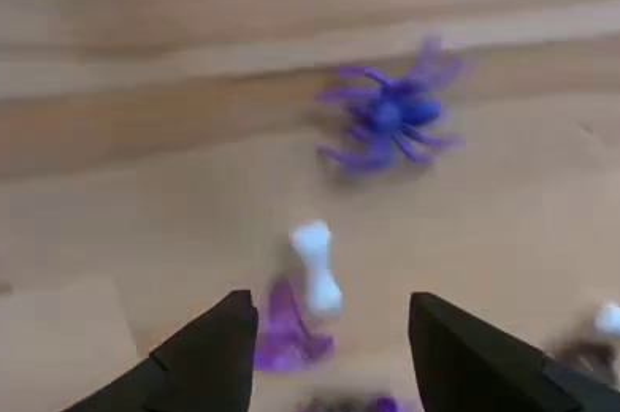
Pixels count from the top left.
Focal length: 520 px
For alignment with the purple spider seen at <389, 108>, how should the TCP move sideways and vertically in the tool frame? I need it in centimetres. right by 1.0 and up by 4.2
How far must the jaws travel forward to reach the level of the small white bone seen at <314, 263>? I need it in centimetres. 1.7
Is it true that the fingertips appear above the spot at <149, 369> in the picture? yes
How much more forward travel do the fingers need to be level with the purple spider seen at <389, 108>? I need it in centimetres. 1.2
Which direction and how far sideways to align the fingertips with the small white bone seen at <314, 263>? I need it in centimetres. left by 0.5
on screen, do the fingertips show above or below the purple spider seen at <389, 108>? below
